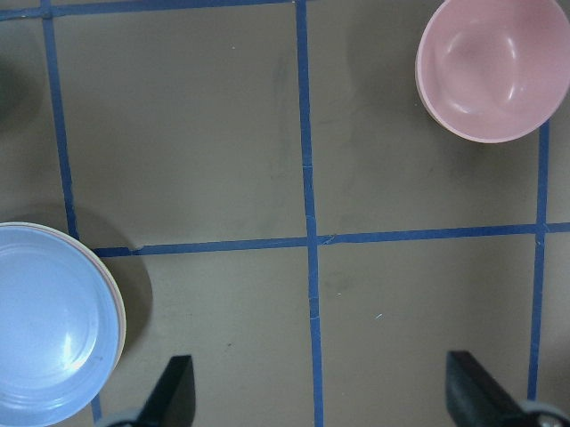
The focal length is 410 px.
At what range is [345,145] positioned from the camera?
41.7 cm

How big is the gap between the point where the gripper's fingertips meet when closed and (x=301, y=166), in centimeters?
28.0

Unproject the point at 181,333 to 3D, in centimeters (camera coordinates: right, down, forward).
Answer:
(-11.3, 12.9, 44.5)

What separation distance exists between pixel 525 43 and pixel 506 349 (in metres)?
0.314

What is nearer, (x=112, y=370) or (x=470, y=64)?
(x=470, y=64)

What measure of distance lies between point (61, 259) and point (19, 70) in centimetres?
19.1

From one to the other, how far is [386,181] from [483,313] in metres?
0.179

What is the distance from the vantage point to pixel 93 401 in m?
0.458

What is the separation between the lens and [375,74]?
0.407 m

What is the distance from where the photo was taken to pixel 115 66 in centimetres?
40.5

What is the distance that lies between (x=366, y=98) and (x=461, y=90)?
91 mm

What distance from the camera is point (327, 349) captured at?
447 mm

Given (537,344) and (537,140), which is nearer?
(537,140)

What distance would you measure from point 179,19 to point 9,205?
25.6 cm

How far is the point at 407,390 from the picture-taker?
0.453 m

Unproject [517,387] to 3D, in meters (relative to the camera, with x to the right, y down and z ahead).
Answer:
(0.256, 0.193, 0.456)

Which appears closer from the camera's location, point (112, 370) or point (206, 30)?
point (206, 30)

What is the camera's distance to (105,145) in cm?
41.6

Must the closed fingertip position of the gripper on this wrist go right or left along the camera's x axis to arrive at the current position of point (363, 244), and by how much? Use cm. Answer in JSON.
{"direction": "right", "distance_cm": 6.8}

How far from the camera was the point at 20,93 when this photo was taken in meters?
0.408

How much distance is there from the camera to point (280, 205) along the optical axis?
42.5 centimetres

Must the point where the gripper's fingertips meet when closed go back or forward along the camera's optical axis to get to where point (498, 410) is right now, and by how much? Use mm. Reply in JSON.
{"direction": "back", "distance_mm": 50}

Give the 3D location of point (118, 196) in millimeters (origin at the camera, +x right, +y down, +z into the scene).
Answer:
(-172, -18, 423)

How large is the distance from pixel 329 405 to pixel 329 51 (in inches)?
14.69

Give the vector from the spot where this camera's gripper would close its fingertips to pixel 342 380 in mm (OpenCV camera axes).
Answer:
(49, 124, 291)
